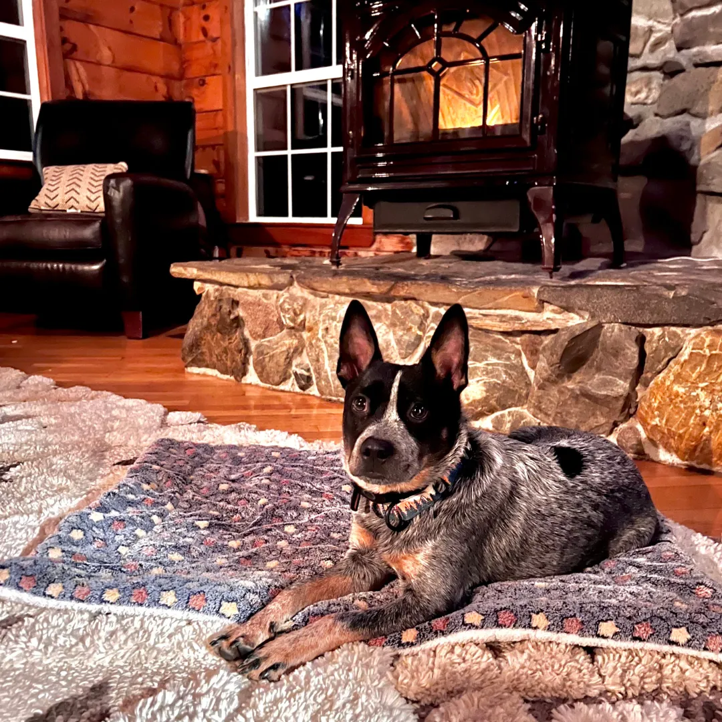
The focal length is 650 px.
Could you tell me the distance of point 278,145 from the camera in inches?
199

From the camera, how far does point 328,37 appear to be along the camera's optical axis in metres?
4.62

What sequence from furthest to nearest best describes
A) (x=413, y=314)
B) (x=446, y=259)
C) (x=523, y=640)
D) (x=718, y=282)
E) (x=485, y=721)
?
(x=446, y=259) > (x=413, y=314) > (x=718, y=282) > (x=523, y=640) > (x=485, y=721)

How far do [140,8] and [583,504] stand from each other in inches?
204

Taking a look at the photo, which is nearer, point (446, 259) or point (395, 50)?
point (395, 50)

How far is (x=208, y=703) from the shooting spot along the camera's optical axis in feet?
3.43

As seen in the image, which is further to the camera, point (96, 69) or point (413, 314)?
point (96, 69)

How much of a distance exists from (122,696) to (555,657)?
75cm

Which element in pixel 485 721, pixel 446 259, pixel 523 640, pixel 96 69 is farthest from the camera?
pixel 96 69

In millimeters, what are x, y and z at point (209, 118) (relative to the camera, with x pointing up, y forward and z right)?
(1944, 5176, -1215)

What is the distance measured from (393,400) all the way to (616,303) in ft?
3.94

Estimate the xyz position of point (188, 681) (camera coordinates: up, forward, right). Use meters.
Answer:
(-0.54, 1.10, -0.29)

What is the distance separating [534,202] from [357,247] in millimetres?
2139

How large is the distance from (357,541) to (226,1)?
472cm

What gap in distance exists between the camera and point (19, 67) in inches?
189

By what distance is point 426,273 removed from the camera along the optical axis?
2771 millimetres

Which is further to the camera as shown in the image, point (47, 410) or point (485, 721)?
point (47, 410)

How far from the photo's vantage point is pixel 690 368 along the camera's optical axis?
6.87ft

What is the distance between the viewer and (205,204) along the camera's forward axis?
4902mm

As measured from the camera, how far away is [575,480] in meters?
1.48

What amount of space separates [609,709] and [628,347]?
138cm

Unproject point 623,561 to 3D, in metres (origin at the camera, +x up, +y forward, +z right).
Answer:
(-0.46, 1.47, 0.60)

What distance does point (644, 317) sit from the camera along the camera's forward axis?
6.98 feet
